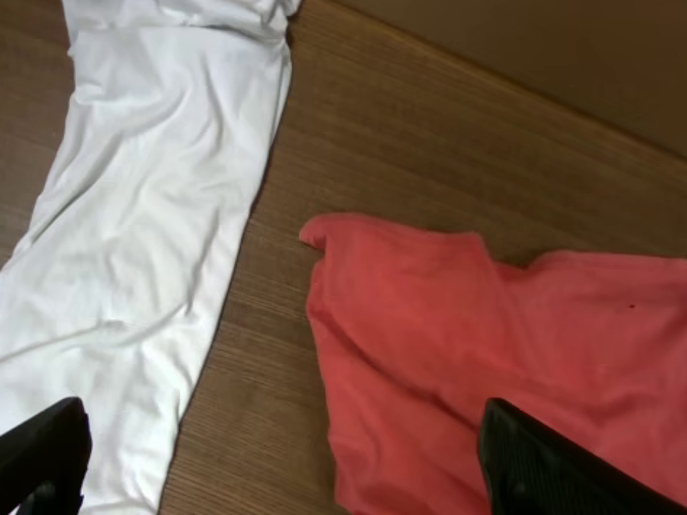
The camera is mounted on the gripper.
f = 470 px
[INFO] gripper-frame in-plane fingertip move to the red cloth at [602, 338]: 22.0 cm to the right, 12.5 cm down
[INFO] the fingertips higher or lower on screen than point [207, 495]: higher
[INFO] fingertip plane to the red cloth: 19.8 cm
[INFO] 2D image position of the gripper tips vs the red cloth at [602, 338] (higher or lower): lower
